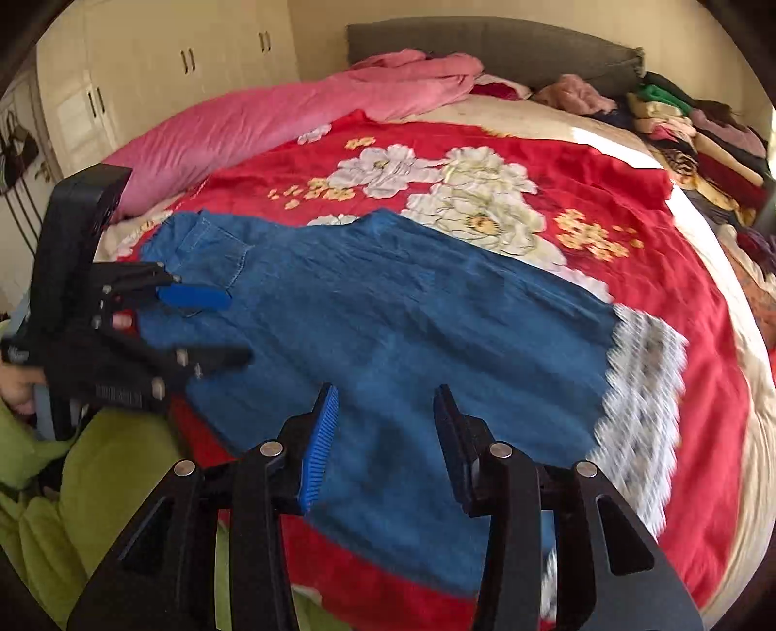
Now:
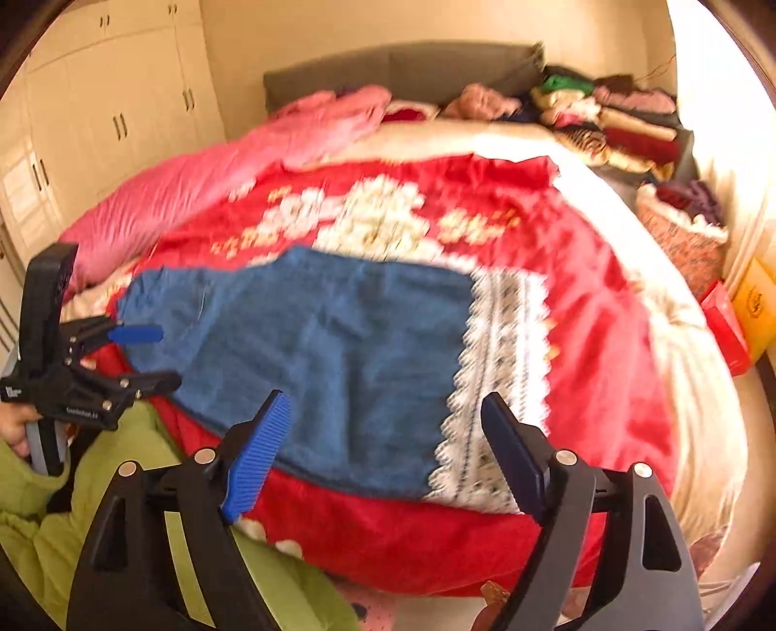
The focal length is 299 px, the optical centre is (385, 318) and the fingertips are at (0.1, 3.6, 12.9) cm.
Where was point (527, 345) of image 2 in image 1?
[664, 429]
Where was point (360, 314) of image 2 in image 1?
[467, 328]
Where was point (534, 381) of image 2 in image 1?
[663, 478]
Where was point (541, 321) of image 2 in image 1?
[675, 394]
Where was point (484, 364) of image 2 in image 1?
[620, 447]
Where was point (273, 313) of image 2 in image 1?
[344, 299]
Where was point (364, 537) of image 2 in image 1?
[411, 620]
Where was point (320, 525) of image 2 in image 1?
[358, 595]
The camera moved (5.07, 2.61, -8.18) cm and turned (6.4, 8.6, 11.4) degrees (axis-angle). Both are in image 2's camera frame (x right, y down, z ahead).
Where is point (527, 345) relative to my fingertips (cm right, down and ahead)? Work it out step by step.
Match in image 1: (664, 429)
Lens distortion: too large to triangulate
Estimated depth ~ 20.6 cm
Right of the camera ~ 10.7 cm
Down from the camera ~ 2.0 cm
From the fingertips = (right, down, depth) - fingertips = (10.7, 2.0, 20.6) - (0.1, 3.6, 12.9) = (10.6, -1.6, 7.7) cm
Between the fingers? no
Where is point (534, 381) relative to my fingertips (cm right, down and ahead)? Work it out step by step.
Match in image 1: (663, 478)
Lens distortion: too large to triangulate
Estimated depth ~ 18.5 cm
Right of the camera ~ 10.3 cm
Down from the camera ~ 4.3 cm
From the fingertips = (right, down, depth) - fingertips = (10.3, 4.3, 18.5) - (0.1, 3.6, 12.9) = (10.2, 0.7, 5.6) cm
Between the fingers? no
